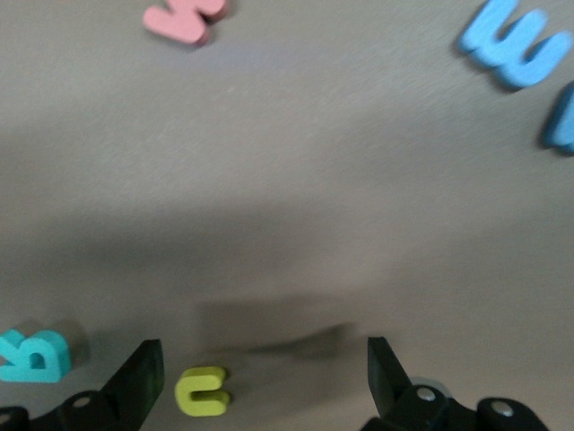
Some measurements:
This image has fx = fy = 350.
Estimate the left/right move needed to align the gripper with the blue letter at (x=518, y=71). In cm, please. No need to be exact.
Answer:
10 cm right
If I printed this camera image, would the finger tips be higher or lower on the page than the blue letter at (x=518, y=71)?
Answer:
Lower
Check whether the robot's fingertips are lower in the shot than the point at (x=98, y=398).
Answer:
No
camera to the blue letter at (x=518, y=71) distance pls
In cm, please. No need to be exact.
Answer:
14 cm
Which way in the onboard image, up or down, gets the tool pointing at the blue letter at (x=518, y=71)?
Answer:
Up
